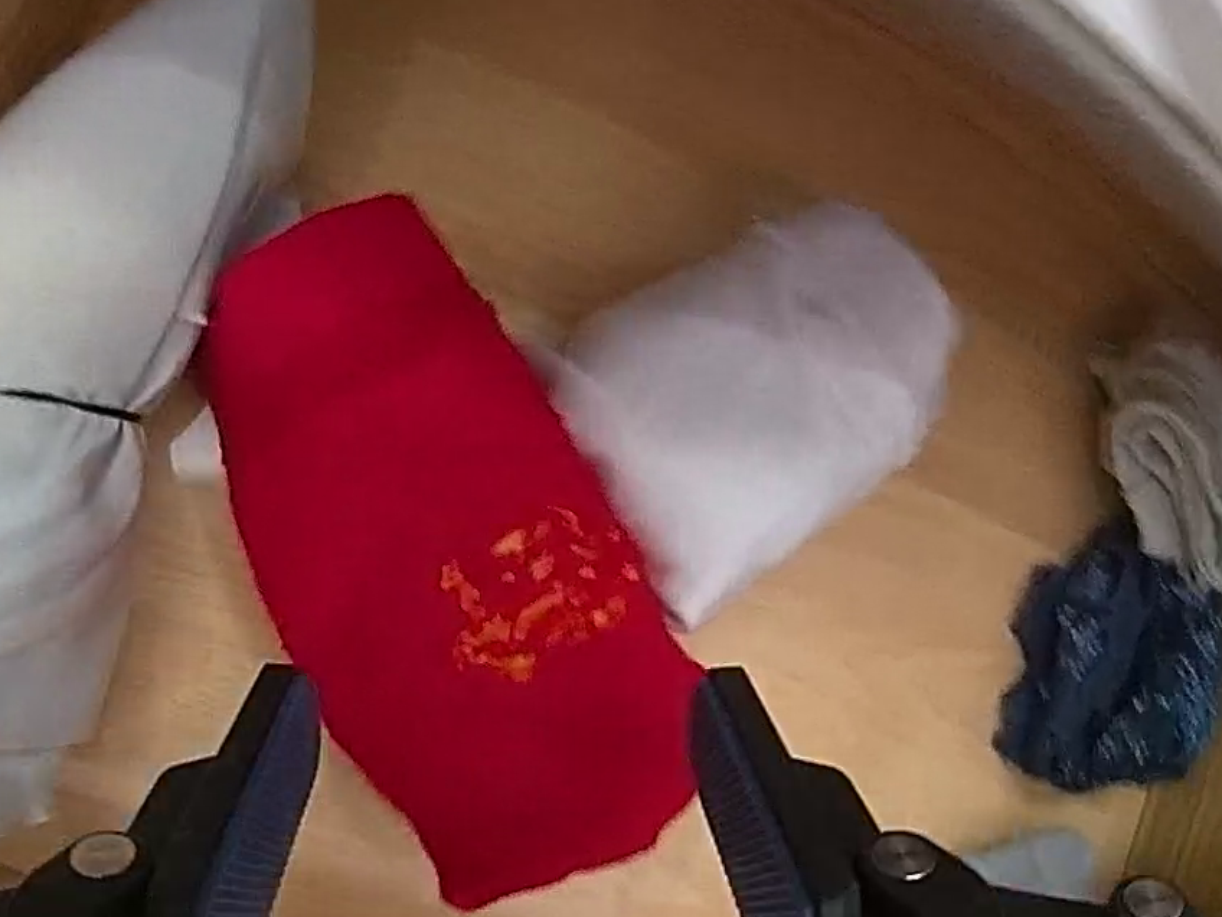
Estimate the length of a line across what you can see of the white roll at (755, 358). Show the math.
Physical span ≈ 5.8 cm
Endpoints: (700, 263), (843, 512)
Span in pixels = √((843 − 700)² + (512 − 263)²) = 287 px
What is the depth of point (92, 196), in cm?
12.8
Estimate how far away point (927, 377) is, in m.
0.168
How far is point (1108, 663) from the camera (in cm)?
20.8
